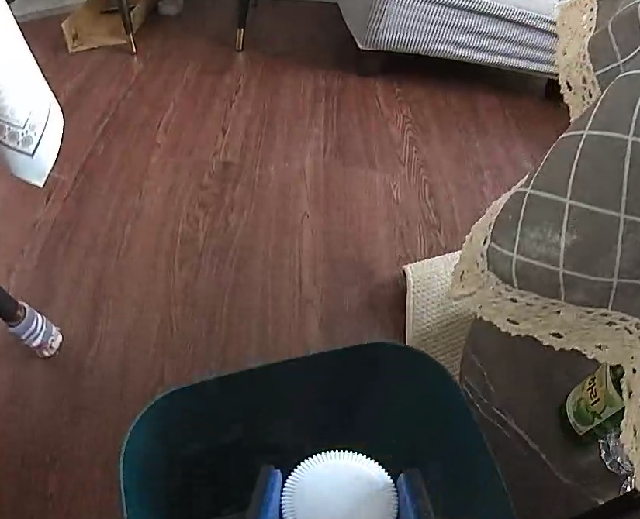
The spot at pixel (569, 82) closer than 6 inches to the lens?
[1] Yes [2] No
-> 2
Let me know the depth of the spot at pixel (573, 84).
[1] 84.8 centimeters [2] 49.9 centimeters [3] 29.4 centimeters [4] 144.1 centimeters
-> 3
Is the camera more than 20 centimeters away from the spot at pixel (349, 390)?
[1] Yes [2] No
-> 1
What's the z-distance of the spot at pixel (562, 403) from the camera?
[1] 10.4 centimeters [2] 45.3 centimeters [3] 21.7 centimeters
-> 2
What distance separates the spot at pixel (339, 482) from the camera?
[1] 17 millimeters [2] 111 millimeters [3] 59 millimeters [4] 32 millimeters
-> 2
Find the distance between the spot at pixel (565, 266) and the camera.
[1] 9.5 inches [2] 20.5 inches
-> 1
